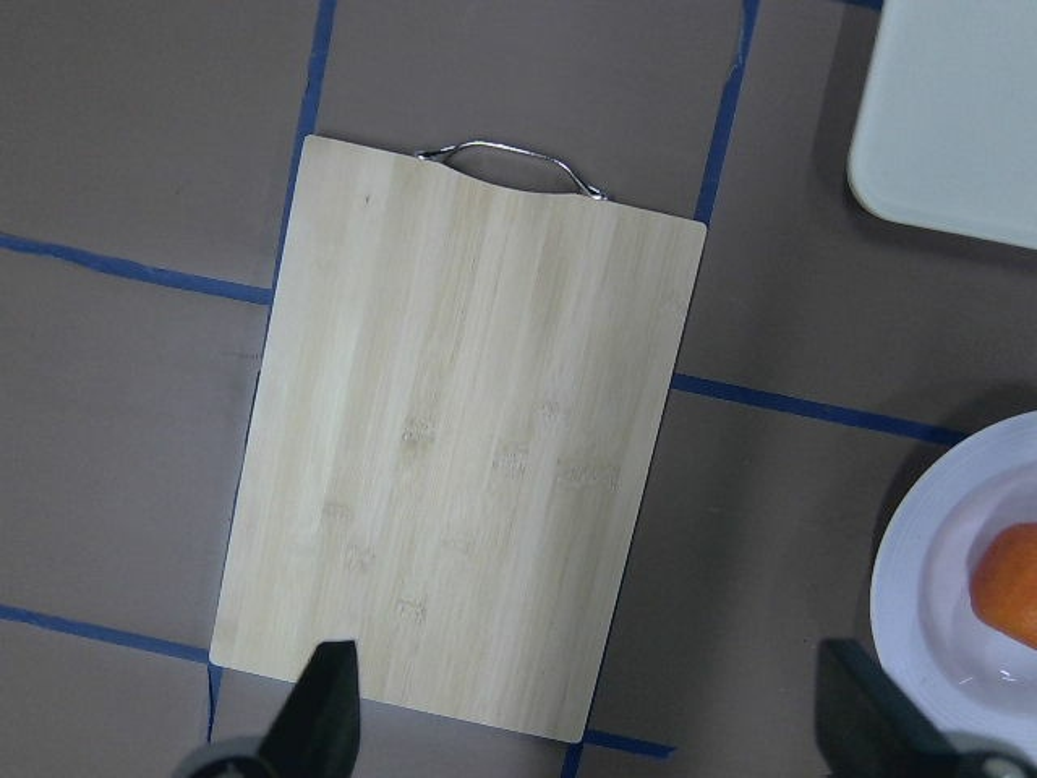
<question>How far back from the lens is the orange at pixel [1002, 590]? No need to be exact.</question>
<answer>44 centimeters</answer>
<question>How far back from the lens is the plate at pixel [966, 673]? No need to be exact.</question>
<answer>46 centimeters</answer>
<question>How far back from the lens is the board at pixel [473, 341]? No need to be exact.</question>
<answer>45 centimeters</answer>
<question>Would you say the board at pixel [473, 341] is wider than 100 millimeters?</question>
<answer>yes</answer>
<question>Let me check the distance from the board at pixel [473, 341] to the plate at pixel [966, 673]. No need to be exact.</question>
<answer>36 centimeters</answer>
